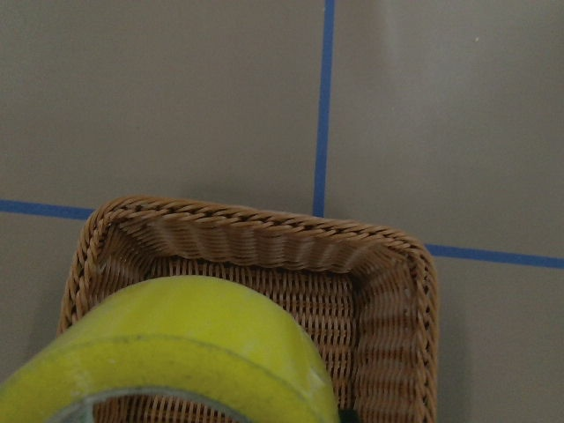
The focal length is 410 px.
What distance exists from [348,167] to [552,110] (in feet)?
0.749

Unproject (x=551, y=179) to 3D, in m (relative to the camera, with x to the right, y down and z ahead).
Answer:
(0.265, -0.033, 0.401)

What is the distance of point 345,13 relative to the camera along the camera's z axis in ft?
1.349

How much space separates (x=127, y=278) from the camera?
303mm

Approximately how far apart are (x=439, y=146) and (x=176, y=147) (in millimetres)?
246

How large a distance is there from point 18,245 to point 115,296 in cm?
26.4

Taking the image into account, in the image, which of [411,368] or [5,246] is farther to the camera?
[5,246]

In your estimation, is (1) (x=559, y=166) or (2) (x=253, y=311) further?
(1) (x=559, y=166)

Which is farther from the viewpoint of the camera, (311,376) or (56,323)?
(56,323)

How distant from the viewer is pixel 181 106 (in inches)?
14.57

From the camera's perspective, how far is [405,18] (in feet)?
1.375

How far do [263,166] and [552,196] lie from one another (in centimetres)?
28.3

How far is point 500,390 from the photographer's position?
0.352 meters

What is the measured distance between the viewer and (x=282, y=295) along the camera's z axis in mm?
330

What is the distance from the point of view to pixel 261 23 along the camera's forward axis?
0.398 m

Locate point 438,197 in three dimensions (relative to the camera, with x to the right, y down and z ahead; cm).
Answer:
(14.6, -1.4, 38.2)

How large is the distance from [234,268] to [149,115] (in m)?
0.157

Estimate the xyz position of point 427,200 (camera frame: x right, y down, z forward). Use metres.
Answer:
(0.135, -0.012, 0.380)

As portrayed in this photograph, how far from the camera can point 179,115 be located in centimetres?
36.8

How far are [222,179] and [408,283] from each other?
0.581 feet

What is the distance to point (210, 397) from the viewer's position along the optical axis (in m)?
0.095

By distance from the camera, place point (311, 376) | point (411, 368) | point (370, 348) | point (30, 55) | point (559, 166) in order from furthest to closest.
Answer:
point (559, 166)
point (30, 55)
point (370, 348)
point (411, 368)
point (311, 376)

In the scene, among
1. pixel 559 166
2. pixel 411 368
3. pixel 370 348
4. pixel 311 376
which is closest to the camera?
pixel 311 376
